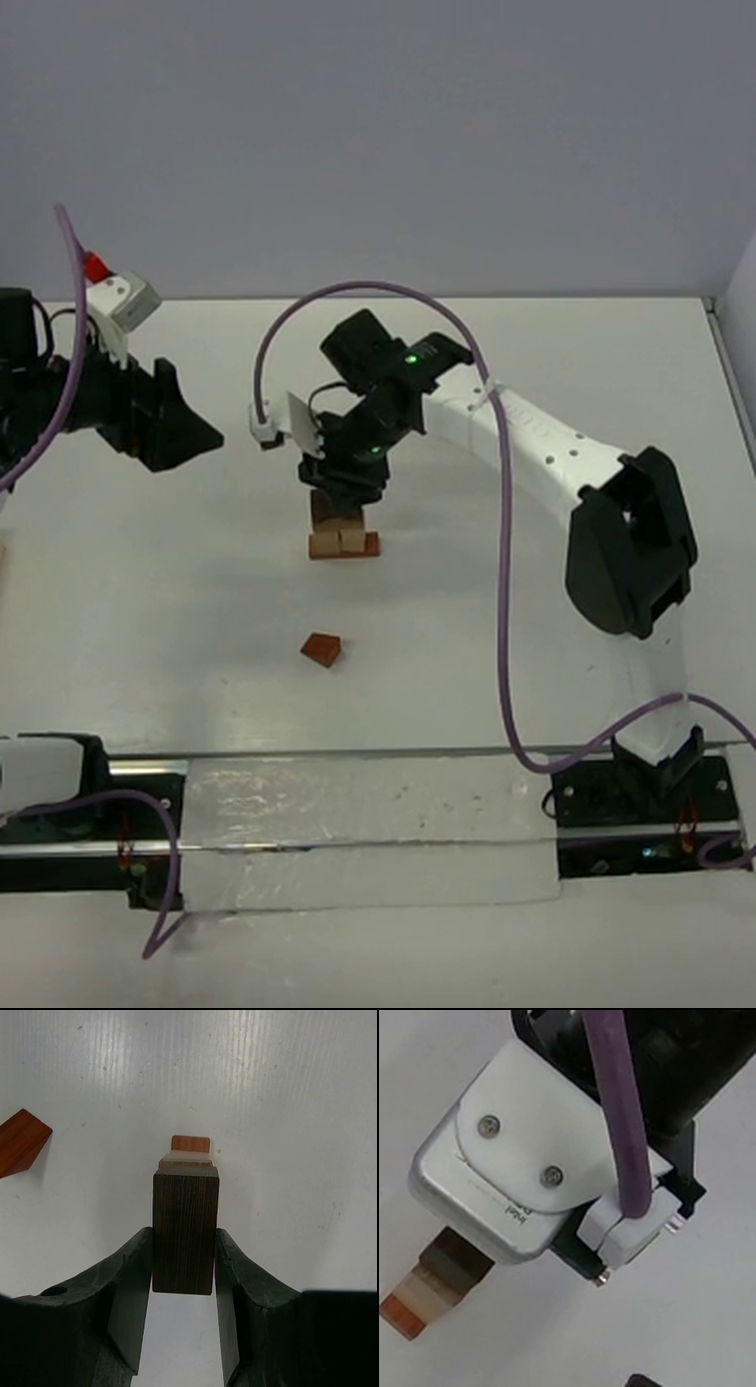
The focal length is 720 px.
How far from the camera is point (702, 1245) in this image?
553 mm

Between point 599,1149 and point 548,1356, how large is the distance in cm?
30.6

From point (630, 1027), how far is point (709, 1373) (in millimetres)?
337

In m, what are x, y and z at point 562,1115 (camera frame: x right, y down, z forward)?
(-0.002, -0.020, 0.185)

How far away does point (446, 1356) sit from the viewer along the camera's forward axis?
0.439 m

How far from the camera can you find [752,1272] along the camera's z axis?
564 millimetres

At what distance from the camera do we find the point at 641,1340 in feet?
1.651

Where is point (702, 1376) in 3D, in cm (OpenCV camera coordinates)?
(9.4, 12.6, 51.4)

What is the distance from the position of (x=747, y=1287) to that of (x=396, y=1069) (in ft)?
0.986

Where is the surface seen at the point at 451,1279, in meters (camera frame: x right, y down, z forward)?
(-0.058, 0.040, 0.354)

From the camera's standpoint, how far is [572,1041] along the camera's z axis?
0.829 feet

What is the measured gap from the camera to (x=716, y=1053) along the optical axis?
24.4 centimetres

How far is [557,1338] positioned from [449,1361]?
0.077 meters

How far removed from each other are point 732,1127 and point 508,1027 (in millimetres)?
194

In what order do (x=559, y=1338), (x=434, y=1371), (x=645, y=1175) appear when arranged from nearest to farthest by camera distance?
(x=645, y=1175)
(x=434, y=1371)
(x=559, y=1338)

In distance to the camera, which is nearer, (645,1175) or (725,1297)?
(645,1175)

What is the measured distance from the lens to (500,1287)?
472 millimetres

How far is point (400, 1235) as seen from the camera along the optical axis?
0.454 metres

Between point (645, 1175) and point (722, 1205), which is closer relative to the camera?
point (645, 1175)

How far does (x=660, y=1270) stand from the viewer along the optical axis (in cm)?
53.0

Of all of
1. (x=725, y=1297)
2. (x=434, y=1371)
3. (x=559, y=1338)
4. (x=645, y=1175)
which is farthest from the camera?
(x=725, y=1297)

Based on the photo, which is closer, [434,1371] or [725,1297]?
[434,1371]

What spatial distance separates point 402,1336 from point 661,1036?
26.7cm
